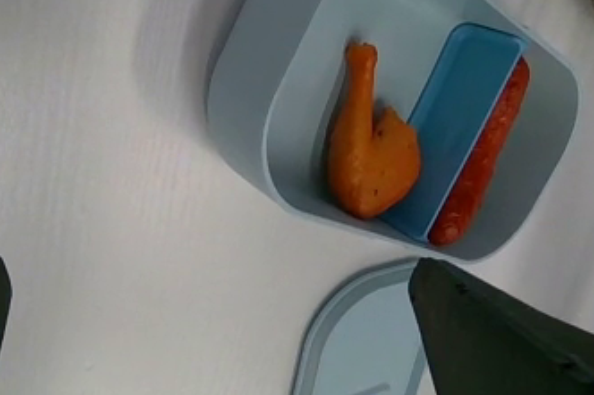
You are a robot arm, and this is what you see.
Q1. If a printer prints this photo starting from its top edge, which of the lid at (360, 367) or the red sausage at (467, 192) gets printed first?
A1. The red sausage

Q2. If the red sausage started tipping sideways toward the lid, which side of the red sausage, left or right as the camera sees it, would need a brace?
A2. Left

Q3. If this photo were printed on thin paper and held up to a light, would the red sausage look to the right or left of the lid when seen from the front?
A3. Right

